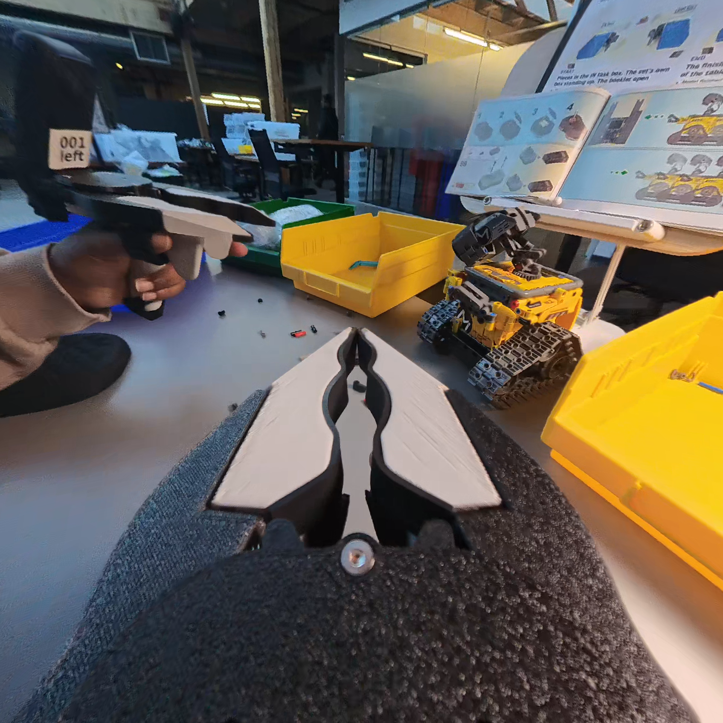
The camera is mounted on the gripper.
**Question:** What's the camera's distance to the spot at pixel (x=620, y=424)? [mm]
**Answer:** 304 millimeters

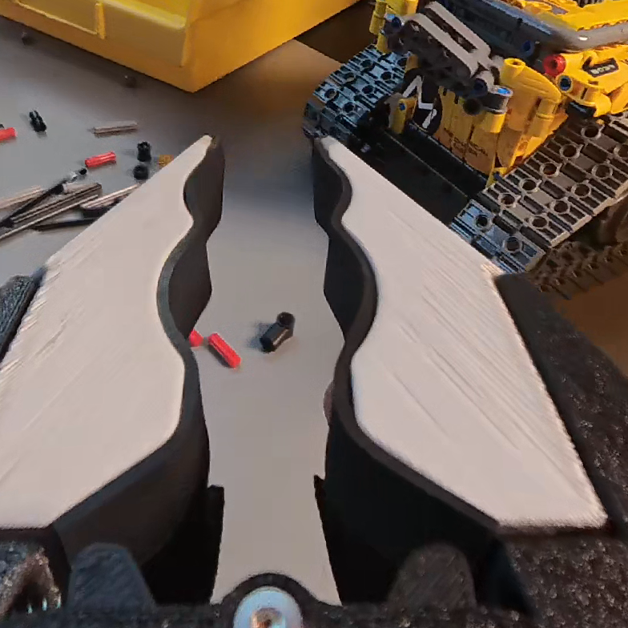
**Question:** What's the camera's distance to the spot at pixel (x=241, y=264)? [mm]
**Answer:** 286 millimeters

